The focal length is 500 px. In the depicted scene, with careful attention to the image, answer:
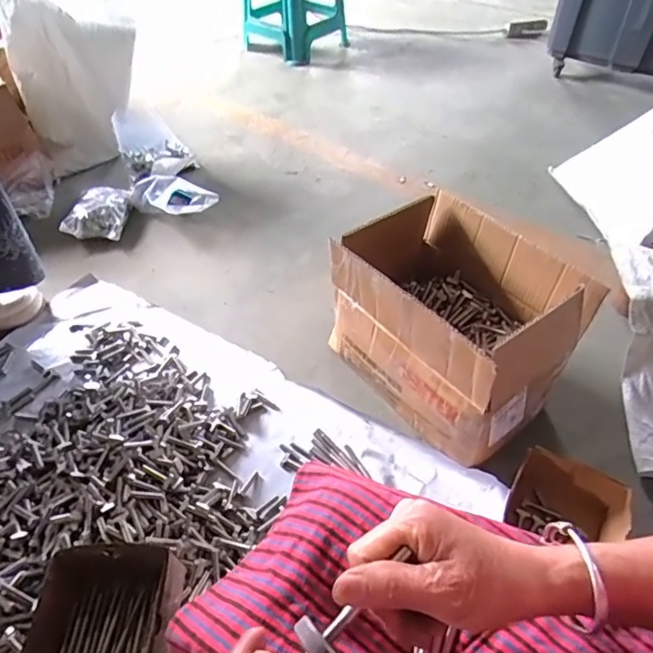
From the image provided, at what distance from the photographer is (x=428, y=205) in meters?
0.894

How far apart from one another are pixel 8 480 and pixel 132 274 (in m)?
0.567

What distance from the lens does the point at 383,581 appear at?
0.254m

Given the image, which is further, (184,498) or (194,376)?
(194,376)

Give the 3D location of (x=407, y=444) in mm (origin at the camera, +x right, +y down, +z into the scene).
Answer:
(135, 196, 838)

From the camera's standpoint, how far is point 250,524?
0.740 meters

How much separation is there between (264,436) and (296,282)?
39.9cm

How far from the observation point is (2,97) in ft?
4.070

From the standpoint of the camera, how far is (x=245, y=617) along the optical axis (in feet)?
1.135

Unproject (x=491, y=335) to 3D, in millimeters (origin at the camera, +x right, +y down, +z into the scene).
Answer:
(277, 14, 848)

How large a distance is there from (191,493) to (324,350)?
0.365 meters

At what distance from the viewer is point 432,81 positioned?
184.3cm

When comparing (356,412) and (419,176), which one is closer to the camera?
(356,412)

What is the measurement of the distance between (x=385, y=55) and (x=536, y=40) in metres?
0.663

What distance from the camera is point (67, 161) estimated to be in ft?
4.848

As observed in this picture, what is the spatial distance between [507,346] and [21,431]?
2.635 feet

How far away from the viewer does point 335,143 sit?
151.8 cm

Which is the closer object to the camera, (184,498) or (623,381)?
(184,498)

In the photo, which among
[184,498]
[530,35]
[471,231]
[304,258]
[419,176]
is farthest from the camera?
[530,35]

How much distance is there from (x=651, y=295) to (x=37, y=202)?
1.477 meters

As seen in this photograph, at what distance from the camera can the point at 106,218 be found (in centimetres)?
124.7

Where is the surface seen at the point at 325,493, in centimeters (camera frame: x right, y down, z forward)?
(-0.1, 13.7, 41.4)

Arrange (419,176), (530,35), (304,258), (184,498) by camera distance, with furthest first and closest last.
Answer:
(530,35)
(419,176)
(304,258)
(184,498)
